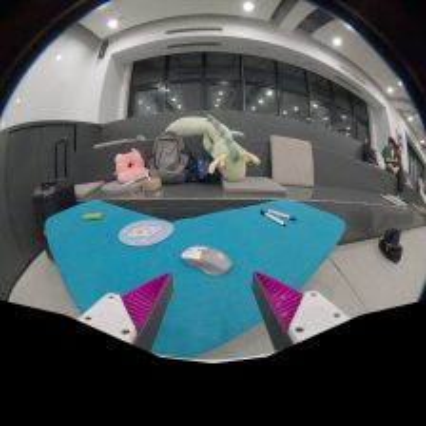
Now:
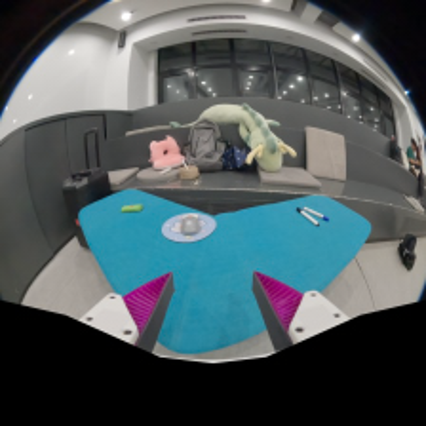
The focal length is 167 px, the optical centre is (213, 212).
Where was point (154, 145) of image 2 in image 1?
[120, 158]
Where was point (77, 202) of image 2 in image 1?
[44, 212]
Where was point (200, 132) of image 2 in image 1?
[164, 143]
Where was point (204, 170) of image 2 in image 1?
[167, 181]
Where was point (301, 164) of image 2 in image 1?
[266, 173]
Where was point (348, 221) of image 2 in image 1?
[319, 220]
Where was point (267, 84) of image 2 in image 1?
[236, 100]
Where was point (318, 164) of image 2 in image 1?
[284, 172]
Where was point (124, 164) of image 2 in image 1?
[91, 177]
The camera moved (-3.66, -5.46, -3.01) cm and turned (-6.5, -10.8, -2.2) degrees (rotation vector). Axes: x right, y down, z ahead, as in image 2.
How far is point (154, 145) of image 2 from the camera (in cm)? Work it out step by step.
In image 1: (120, 158)
Lens distortion: too large to triangulate
Estimated depth ~ 135.0 cm
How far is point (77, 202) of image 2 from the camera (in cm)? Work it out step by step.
In image 1: (44, 212)
Lens distortion: too large to triangulate
Estimated depth ~ 80.9 cm
